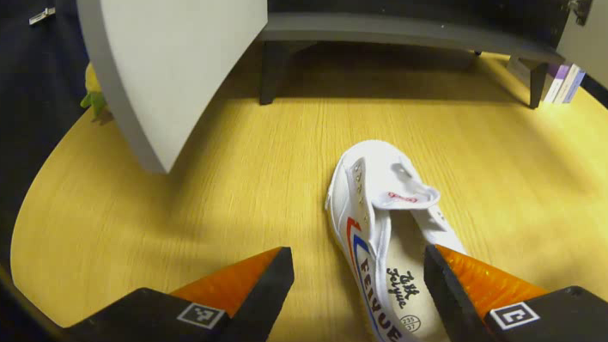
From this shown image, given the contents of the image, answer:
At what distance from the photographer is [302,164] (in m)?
0.294

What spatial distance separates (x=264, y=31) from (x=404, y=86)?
0.245m

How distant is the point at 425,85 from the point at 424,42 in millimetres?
145

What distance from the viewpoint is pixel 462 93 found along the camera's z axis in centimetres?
38.1

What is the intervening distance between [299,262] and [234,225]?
70mm

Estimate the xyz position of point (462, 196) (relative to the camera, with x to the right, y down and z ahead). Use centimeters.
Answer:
(16.2, 3.6, 25.2)

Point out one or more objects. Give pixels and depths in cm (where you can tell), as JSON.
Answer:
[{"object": "yellow wooden floor", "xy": [221, 190], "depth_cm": 27.3}, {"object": "white shoe", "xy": [385, 251]}]

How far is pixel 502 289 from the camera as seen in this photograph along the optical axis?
8.5 centimetres

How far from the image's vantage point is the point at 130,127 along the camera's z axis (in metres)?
0.100

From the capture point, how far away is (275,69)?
0.336m

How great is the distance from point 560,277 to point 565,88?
1.388ft

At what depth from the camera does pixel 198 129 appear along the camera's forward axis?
338mm

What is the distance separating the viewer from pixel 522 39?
0.283m

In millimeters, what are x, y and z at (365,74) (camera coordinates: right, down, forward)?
(100, -182, 422)

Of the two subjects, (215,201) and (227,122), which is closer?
(215,201)

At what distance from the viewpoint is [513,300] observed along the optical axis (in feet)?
0.242

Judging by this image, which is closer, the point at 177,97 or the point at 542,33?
the point at 177,97

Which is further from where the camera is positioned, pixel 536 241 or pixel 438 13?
pixel 438 13
